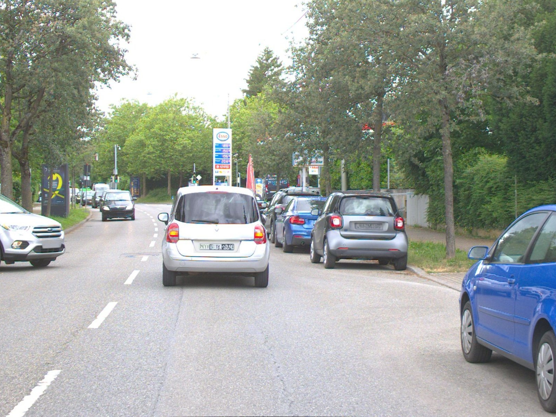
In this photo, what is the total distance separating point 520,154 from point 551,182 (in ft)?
4.58

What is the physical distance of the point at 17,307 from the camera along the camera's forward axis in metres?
15.7

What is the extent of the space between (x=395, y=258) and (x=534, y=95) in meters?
7.40

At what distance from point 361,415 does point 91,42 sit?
3323cm

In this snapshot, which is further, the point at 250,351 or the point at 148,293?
the point at 148,293

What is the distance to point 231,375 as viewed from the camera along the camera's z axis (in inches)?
379

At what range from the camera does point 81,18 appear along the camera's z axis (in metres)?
40.4

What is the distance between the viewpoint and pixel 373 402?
28.0 feet

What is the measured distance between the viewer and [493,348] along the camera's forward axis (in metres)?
10.4

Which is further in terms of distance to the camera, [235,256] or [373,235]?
[373,235]

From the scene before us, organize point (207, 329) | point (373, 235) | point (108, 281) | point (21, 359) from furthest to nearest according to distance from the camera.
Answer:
point (373, 235) > point (108, 281) > point (207, 329) > point (21, 359)

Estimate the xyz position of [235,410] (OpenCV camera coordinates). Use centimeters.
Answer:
(-29, 136, 804)

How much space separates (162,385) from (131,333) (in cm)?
312

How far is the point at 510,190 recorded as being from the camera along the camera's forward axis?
32.3 m

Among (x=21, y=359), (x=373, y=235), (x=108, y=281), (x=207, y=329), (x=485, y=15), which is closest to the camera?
(x=21, y=359)

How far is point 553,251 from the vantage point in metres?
8.79

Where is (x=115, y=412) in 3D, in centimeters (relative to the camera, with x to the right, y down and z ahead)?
(-109, 137, 803)

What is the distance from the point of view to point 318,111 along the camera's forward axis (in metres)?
41.5

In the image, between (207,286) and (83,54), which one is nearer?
(207,286)

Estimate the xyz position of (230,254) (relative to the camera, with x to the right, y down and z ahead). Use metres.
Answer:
(-0.70, 0.67, 17.41)

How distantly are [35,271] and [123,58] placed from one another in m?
19.7

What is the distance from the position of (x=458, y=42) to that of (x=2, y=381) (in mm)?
17343

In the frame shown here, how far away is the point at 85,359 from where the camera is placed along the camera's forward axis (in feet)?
34.5
